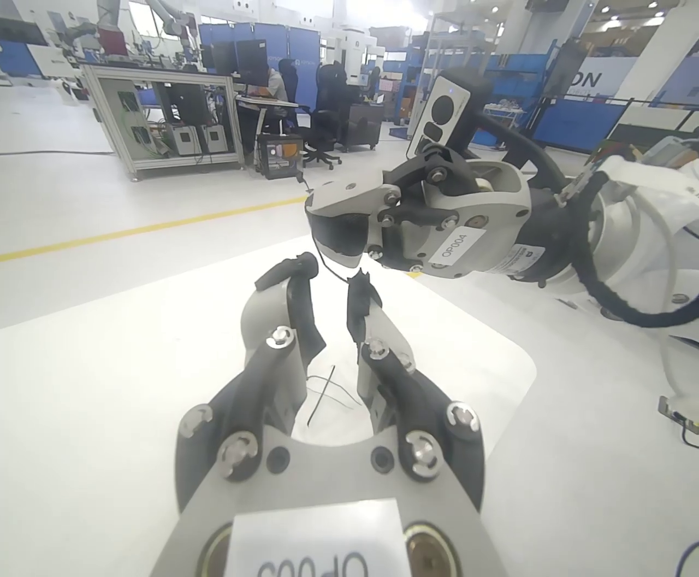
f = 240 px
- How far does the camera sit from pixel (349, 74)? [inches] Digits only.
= 147.0
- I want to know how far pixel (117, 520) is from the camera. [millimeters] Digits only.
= 241
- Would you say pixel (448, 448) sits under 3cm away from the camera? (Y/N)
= N
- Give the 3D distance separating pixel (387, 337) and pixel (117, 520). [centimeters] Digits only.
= 34.8
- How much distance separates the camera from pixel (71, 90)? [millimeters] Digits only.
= 4419
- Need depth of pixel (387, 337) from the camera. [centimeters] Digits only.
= 9.7
